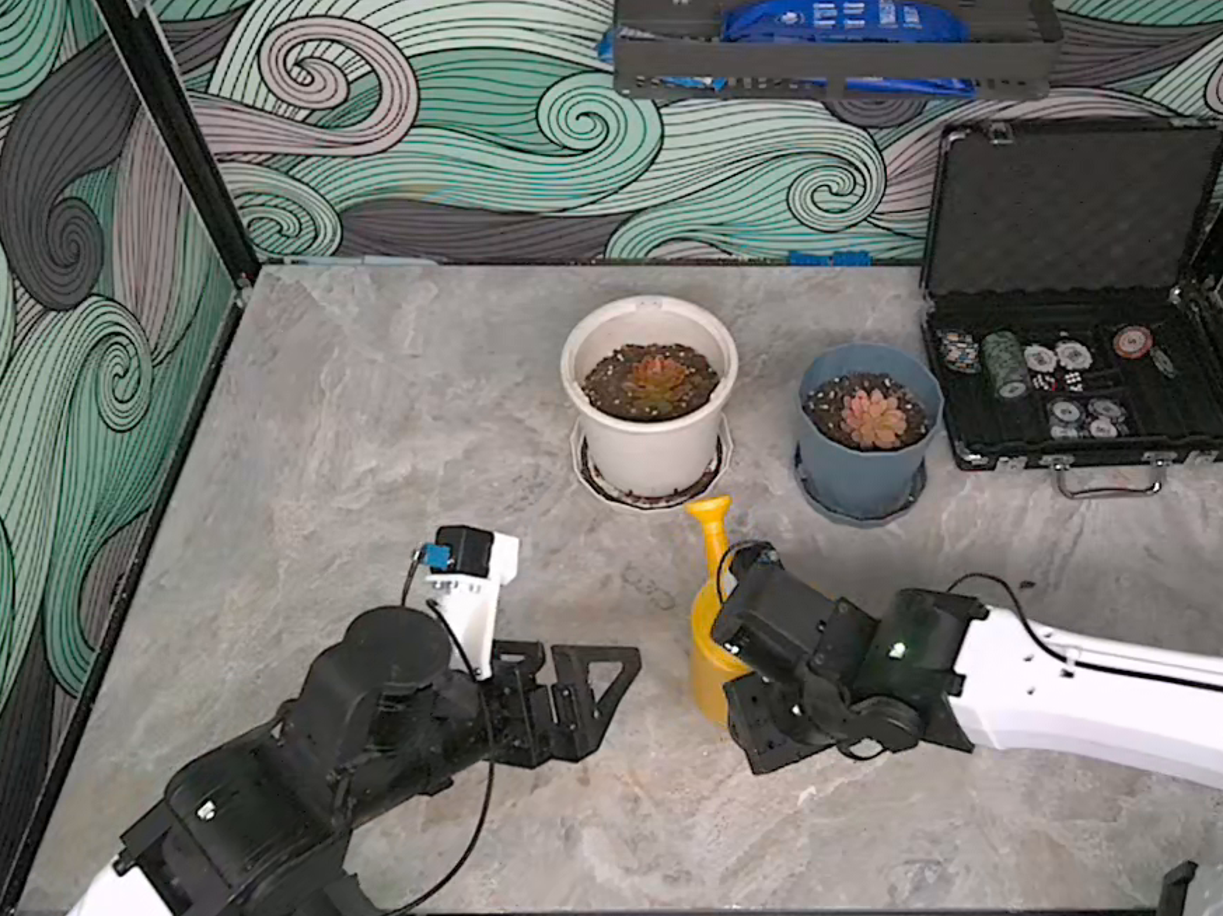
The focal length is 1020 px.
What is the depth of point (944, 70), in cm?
91.1
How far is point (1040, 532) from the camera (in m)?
1.000
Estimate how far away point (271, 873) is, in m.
0.490
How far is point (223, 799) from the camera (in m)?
0.507
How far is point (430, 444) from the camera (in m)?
1.073
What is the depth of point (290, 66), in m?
1.068
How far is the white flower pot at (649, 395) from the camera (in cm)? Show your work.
Real span ≈ 19.5 cm
Opposite edges: (649, 297), (649, 493)
Span in pixels = 493 - 297 = 196 px
Distance = focal length · real span / span in pixels = 1020 · 19.5 / 196 = 101.5 cm
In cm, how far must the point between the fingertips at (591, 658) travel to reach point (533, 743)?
10.9
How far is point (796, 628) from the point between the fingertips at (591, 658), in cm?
17.8
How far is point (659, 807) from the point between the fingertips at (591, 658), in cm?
20.5
